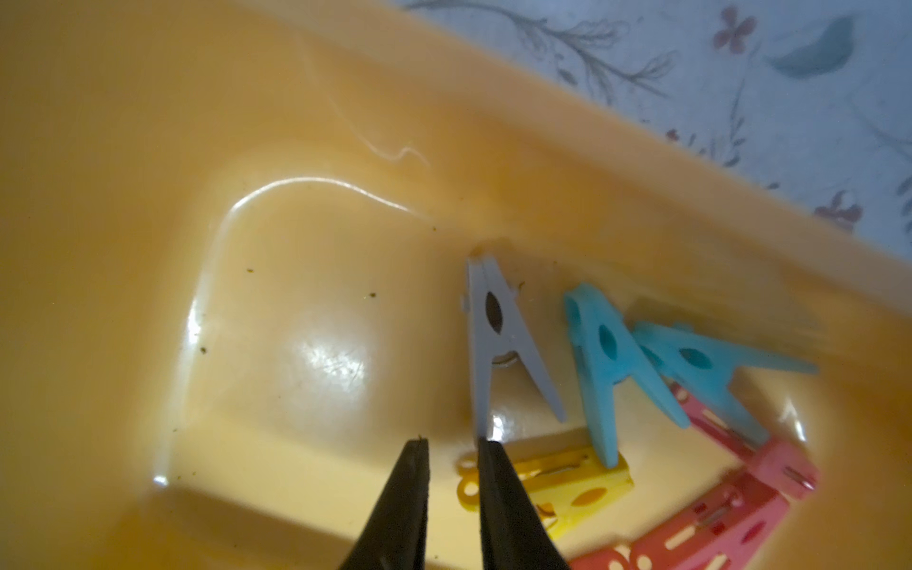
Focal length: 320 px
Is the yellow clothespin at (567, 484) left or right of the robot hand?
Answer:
right
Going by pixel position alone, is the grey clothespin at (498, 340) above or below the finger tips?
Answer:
above
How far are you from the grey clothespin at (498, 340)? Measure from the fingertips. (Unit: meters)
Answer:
0.036 meters
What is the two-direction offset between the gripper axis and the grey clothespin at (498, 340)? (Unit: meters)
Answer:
0.014 meters to the right, 0.025 meters up
